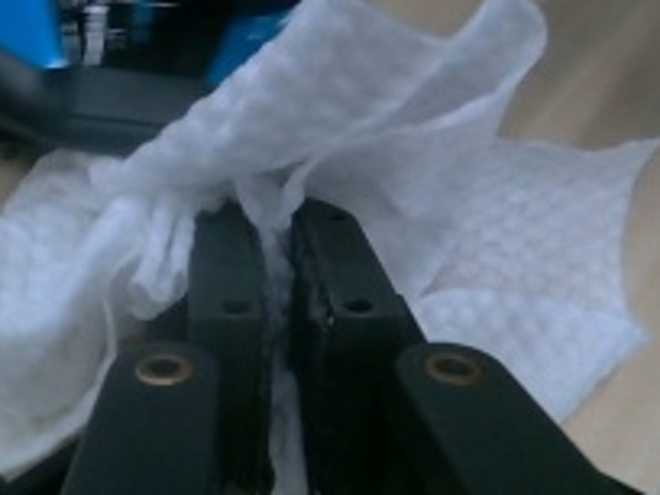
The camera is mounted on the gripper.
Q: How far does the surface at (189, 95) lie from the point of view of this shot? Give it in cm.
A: 8.3 centimetres
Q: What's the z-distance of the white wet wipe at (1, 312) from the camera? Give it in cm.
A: 8.1 centimetres
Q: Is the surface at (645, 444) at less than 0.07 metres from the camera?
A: No
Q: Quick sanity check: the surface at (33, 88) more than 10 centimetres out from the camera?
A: No
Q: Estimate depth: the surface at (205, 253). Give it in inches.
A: 3.1 inches
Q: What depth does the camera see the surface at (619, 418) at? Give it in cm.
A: 12.6 centimetres
